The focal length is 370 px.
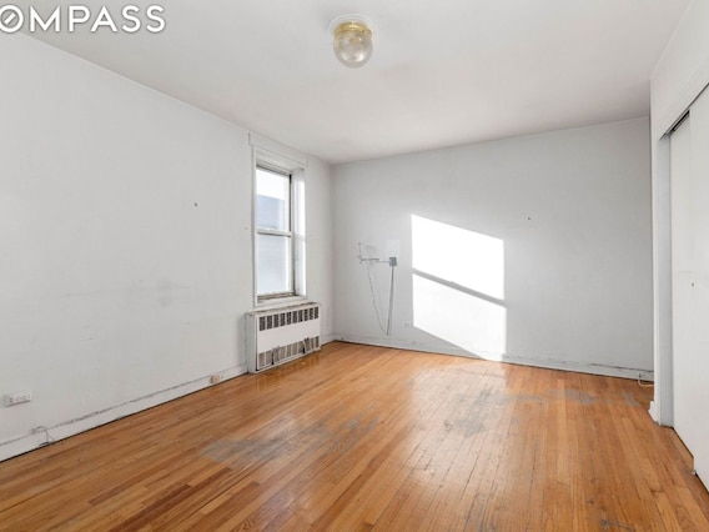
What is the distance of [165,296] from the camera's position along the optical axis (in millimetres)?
3271

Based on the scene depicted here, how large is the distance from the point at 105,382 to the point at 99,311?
1.80ft

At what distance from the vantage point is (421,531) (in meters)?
1.65

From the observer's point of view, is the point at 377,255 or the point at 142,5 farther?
the point at 377,255

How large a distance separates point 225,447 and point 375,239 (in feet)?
11.5

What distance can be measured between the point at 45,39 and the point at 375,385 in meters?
3.71

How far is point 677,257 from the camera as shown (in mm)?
2474

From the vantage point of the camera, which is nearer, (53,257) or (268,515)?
(268,515)

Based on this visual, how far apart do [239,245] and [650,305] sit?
439 centimetres

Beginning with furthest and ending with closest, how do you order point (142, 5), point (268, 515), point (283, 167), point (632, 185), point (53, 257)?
point (283, 167) → point (632, 185) → point (53, 257) → point (142, 5) → point (268, 515)

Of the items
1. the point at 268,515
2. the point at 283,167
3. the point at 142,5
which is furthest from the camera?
the point at 283,167

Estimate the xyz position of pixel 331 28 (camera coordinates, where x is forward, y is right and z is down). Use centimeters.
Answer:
(231, -14, -150)

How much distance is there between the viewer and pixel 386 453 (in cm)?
232

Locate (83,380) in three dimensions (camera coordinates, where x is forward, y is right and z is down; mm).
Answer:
(2689, -1974, 831)

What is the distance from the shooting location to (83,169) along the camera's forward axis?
272 centimetres

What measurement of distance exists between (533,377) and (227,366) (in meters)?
3.23

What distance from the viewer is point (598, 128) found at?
155 inches

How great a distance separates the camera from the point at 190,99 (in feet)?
11.1

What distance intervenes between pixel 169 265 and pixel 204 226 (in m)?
0.54

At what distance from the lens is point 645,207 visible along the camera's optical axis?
374 cm

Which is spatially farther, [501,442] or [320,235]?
[320,235]

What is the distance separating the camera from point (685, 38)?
7.08 feet

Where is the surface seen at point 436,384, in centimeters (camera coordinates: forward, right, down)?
(365, 82, 118)
